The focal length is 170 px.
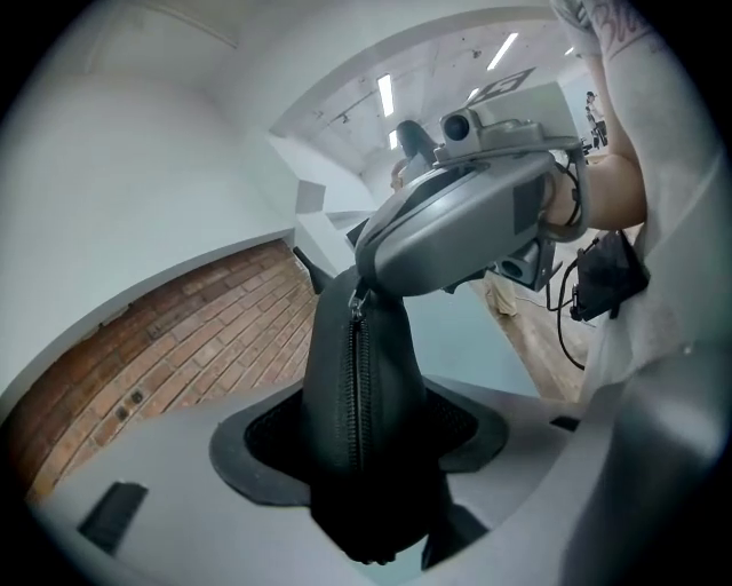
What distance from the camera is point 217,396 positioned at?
0.44 metres

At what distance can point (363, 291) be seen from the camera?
81 mm

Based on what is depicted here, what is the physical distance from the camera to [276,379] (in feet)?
2.15
